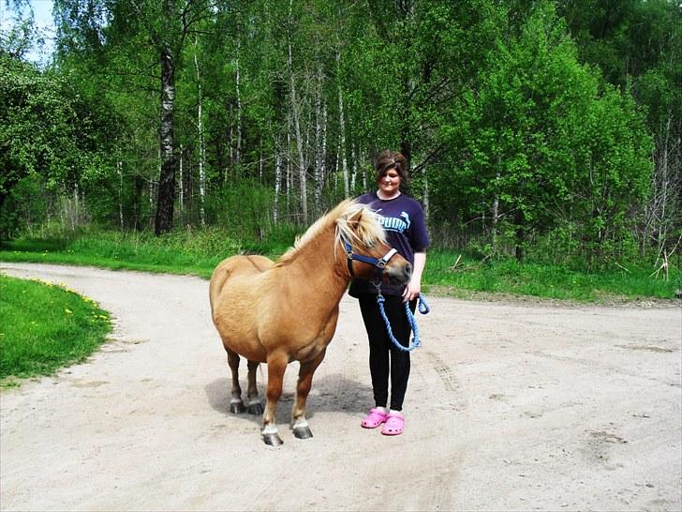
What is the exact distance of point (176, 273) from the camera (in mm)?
15742

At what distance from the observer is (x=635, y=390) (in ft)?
19.7

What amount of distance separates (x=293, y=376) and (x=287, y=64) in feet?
66.1

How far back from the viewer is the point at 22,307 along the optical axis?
28.4 feet

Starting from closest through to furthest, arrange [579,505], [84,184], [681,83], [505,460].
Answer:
[579,505], [505,460], [84,184], [681,83]

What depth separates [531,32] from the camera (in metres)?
18.3

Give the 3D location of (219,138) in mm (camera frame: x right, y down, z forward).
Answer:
(-7771, -7531, 37281)

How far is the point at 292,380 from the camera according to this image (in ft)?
21.3

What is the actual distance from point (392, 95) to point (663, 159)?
17772 millimetres

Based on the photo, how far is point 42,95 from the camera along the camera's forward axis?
19828 mm

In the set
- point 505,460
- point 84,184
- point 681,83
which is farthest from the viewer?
point 681,83

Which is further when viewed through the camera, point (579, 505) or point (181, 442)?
point (181, 442)

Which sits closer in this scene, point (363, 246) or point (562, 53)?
point (363, 246)

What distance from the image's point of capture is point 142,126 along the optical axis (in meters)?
27.7

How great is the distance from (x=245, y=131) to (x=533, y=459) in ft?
113

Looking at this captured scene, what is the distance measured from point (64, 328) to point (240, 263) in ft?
12.4

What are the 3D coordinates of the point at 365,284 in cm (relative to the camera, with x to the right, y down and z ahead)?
(21, 24, 481)

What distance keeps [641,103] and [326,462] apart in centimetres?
3294

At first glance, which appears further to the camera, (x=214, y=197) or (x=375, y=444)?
(x=214, y=197)

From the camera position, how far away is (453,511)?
3494mm

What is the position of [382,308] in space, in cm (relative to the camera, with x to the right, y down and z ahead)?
(34, 42, 470)

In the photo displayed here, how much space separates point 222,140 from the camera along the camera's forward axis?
3759 centimetres

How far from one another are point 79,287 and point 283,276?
10059mm
